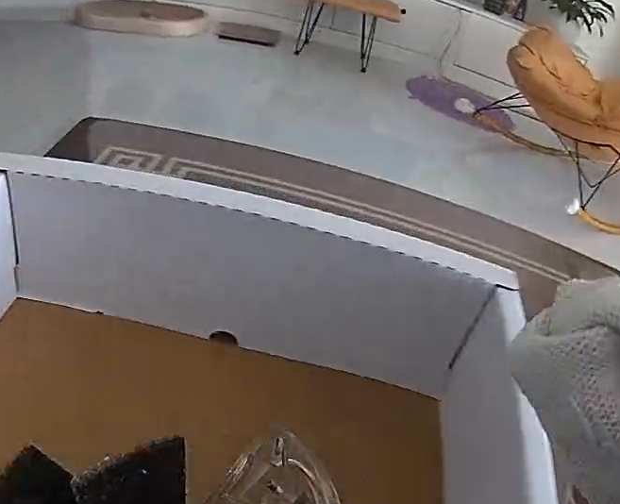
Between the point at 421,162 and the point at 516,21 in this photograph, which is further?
the point at 516,21

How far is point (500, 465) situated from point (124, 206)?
9.33 inches

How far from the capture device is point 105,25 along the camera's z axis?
8.066 ft

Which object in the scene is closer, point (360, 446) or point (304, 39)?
point (360, 446)

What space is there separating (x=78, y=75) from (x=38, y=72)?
182 mm

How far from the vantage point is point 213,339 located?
0.36m

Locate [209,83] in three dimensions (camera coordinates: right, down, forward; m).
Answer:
(-0.357, -0.662, 2.157)

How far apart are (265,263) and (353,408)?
4.09 inches

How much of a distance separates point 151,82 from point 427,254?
6.595ft

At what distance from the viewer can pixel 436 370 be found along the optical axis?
35.7 centimetres

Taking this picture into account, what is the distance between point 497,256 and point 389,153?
145.7 cm

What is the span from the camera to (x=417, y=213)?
1.834 feet

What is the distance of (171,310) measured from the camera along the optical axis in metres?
0.35

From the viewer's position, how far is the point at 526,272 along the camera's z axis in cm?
53.1

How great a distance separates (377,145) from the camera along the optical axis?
77.67 inches

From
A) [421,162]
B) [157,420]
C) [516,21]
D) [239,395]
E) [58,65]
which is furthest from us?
[516,21]

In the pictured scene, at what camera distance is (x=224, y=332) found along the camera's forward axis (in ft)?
1.17

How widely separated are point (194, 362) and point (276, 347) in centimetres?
5.2

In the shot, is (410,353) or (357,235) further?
(410,353)

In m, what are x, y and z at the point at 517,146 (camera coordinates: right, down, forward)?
(0.861, -0.475, 2.305)

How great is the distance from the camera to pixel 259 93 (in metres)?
2.14

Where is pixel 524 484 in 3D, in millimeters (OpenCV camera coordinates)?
(92, 90, 217)

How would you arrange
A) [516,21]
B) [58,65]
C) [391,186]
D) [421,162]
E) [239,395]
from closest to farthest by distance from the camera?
[239,395], [391,186], [421,162], [58,65], [516,21]
